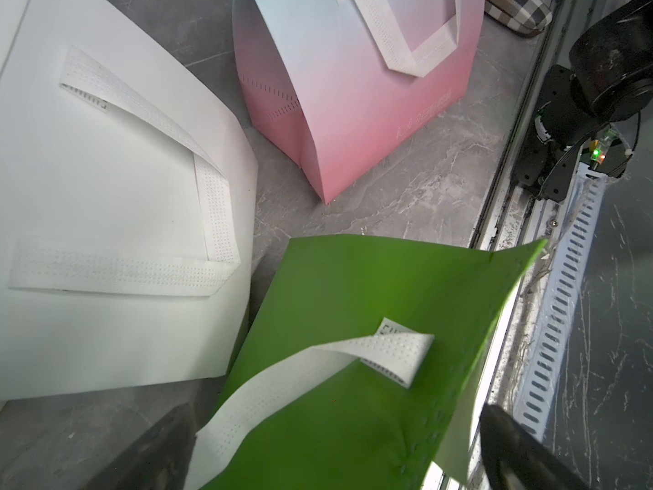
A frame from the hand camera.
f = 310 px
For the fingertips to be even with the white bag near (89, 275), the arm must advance 9.1 cm.
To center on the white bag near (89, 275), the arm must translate left.
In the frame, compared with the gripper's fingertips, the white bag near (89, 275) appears higher.
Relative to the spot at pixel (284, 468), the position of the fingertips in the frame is higher.
